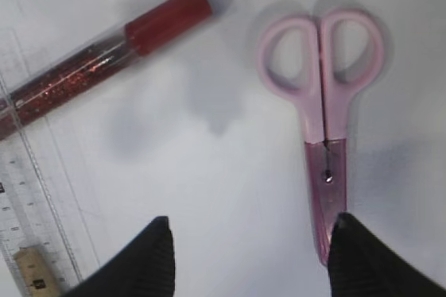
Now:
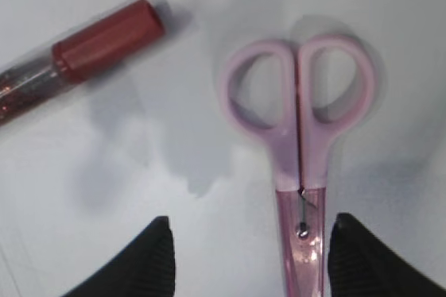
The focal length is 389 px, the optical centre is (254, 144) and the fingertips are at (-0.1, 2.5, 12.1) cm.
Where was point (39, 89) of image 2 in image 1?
[115, 60]
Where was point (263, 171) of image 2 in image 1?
[293, 127]
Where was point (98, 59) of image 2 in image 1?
[161, 35]
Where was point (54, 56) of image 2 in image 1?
[126, 33]
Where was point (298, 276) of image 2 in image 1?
[324, 215]
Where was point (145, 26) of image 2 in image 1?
[196, 8]
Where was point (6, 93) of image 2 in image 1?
[89, 64]
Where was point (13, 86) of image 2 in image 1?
[94, 58]
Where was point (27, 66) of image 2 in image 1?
[105, 42]
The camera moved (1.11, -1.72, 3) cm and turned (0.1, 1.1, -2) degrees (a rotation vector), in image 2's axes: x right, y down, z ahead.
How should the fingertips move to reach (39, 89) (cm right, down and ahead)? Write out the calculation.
Match in image 1: (115, 60)
Lens distortion: small
Without the rotation = (115, 60) rotated by (-0.1, -1.1, 2) degrees = (110, 55)
Shift in x = 110 - 39 = 71 px
Pixels from centre = 110 - 254 = -144 px
Depth = (focal length · move right - pixels from centre · move ahead) / shift = (389 · 1.11 - (-144) · 3) / 71 = (431.79 - (-432)) / 71 = 863.79 / 71 = 12.2 cm
Right of the camera = (x - centre x) · depth / focal length = (39 - 254) · 12.2 / 389 = -6.7 cm
Down from the camera = (y - centre y) · depth / focal length = (89 - 144) · 12.2 / 389 = -1.7 cm
From the fingertips = (right, down, depth) - fingertips = (-6.7, -1.7, 12.2) - (-0.1, 2.5, 12.1) = (-6.6, -4.2, 0.1) cm
Between the fingers? no
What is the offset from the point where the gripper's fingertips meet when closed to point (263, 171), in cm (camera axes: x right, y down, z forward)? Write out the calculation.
Match in image 1: (293, 127)
Lens distortion: small
Without the rotation = (293, 127) rotated by (-0.1, -1.1, 2) degrees = (286, 129)
Shift in y = 129 - 171 = -42 px
Pixels from centre = 129 - 144 = -15 px
Depth = (focal length · move down - pixels from centre · move ahead) / shift = (389 · (-1.72) - (-15) · 3) / (-42) = (-669.08 - (-45)) / (-42) = -624.08 / (-42) = 14.9 cm
Right of the camera = (x - centre x) · depth / focal length = (263 - 254) · 14.9 / 389 = 0.3 cm
Down from the camera = (y - centre y) · depth / focal length = (171 - 144) · 14.9 / 389 = 1.0 cm
From the fingertips = (right, down, depth) - fingertips = (0.3, 1.0, 14.9) - (-0.1, 2.5, 12.1) = (0.4, -1.5, 2.8) cm
Between the fingers? no
